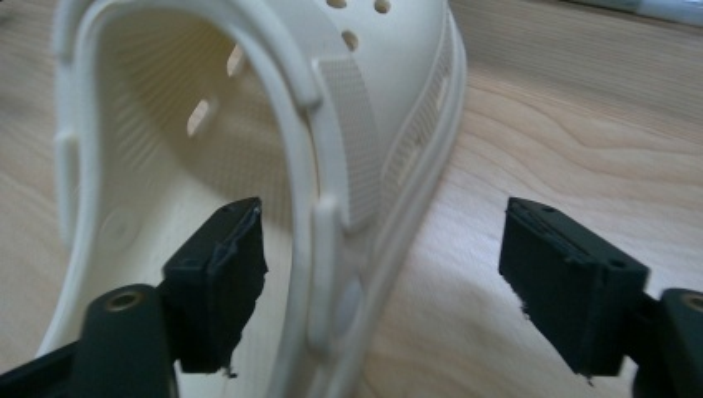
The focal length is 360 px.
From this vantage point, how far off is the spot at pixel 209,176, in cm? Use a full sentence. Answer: The spot at pixel 209,176 sits 17.9 centimeters from the camera.
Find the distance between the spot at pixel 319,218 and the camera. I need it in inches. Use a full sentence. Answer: The depth of the spot at pixel 319,218 is 3.8 inches.
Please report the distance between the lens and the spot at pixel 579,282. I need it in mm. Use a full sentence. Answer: The camera sees the spot at pixel 579,282 at a depth of 68 millimeters.
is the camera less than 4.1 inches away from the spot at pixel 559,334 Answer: Yes.
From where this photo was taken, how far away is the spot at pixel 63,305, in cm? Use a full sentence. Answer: From where the picture was taken, the spot at pixel 63,305 is about 15.6 centimeters away.
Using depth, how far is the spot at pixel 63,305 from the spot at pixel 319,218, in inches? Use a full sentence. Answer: The spot at pixel 63,305 and the spot at pixel 319,218 sit about 5.4 inches from each other.
